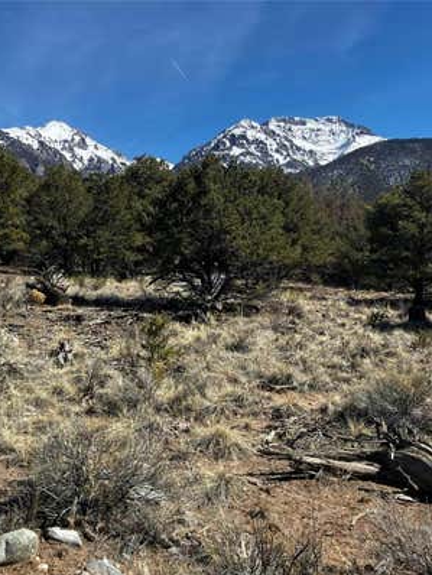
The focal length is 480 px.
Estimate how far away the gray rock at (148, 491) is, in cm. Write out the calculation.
Edge pixels: (129, 491), (164, 495)
Physical span ≈ 26.5 cm
Span in pixels = √((164 - 129)² + (495 - 491)²) = 35 px
Depth = focal length × physical span / span in pixels = 480 × 26.5 / 35 = 363.4 cm
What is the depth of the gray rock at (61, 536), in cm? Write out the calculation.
Edge pixels: (45, 532), (82, 539)
Physical span ≈ 25.0 cm
Span in pixels = √((82 - 45)² + (539 - 532)²) = 38 px
Depth = focal length × physical span / span in pixels = 480 × 25.0 / 38 = 315.8 cm
